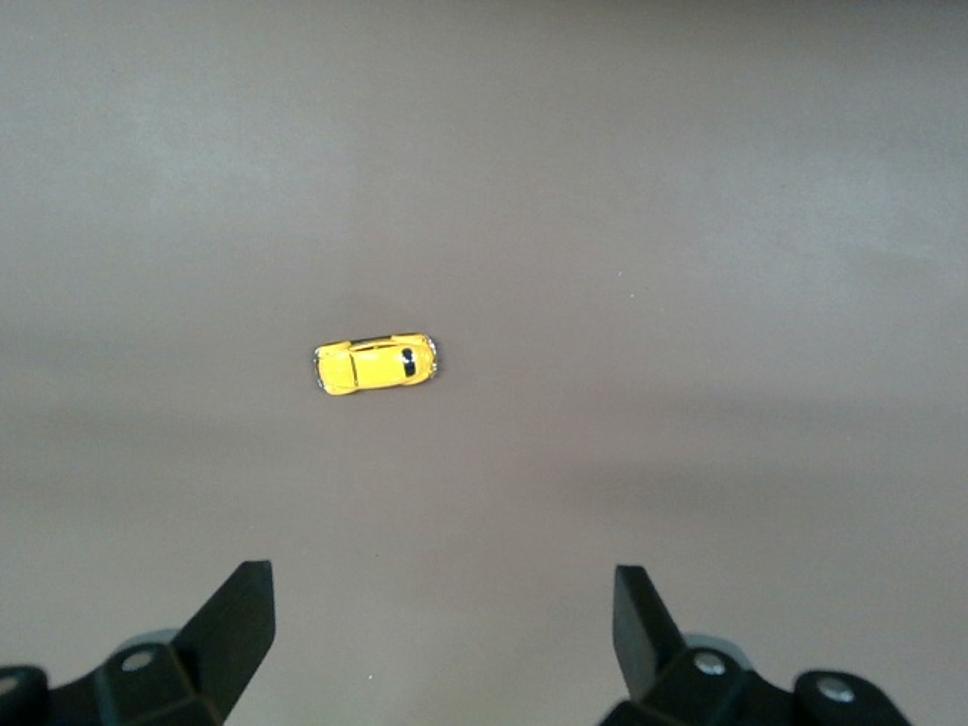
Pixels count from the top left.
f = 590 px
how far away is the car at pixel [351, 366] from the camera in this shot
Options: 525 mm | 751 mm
525 mm
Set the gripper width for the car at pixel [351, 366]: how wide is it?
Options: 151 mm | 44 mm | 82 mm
44 mm
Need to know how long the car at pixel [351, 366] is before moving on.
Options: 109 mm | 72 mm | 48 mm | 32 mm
109 mm
